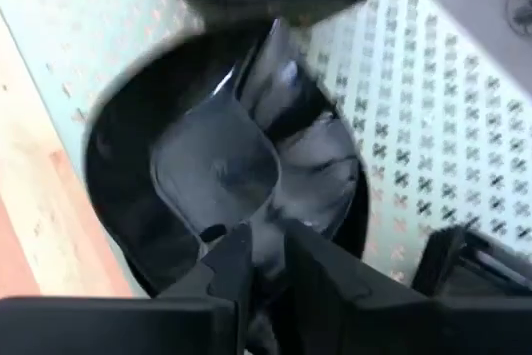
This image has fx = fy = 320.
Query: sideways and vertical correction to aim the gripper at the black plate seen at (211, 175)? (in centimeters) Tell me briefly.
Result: About 1.9 cm to the left and 1.2 cm up.
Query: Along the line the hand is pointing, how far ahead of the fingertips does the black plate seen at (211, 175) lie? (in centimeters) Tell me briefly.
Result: It's 2.4 cm.
